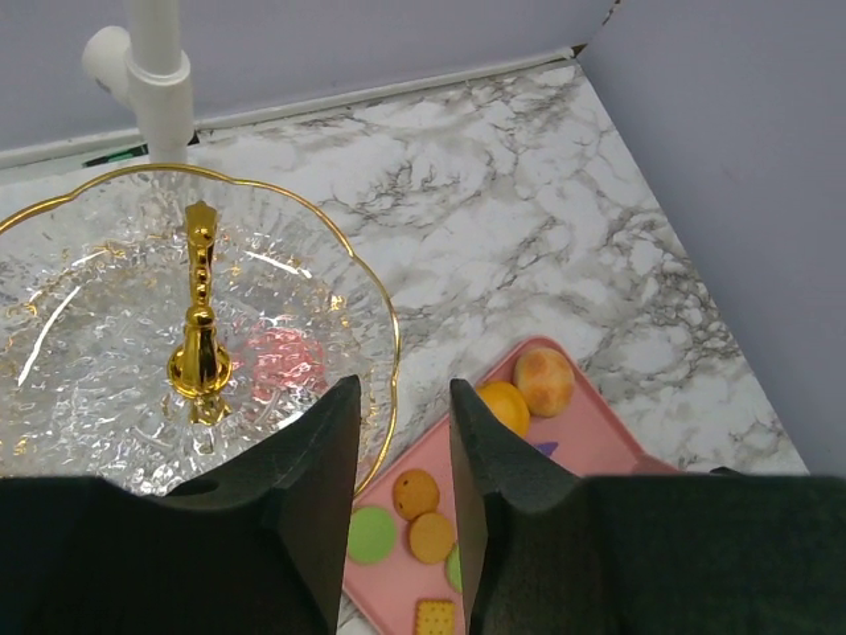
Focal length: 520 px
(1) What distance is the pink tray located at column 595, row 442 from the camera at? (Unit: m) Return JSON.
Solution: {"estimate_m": 0.532}
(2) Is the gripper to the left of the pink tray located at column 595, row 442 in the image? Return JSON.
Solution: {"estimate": true}
